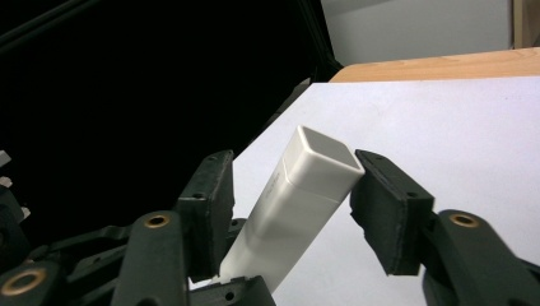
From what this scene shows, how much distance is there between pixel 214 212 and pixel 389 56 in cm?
170.9

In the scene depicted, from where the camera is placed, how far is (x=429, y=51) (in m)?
1.377

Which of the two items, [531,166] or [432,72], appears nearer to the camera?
[531,166]

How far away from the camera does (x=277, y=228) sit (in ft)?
0.293

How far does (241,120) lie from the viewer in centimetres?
141.6

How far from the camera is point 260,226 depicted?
9.0 centimetres

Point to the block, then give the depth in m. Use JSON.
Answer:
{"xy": [299, 204], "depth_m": 0.084}

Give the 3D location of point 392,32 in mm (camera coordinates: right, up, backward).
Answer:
(641, 624, -1429)

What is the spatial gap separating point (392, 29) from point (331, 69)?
35.9cm

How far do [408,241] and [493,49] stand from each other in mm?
1537

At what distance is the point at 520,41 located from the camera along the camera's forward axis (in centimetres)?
112.6

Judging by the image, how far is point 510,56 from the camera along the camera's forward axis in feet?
1.164

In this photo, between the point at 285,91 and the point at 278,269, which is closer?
the point at 278,269

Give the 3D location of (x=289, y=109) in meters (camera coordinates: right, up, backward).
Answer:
(0.037, 0.080, -0.506)

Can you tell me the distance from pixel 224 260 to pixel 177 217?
52 mm

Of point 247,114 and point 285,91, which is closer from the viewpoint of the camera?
point 247,114

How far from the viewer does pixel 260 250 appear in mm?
94

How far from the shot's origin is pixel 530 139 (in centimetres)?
23.6
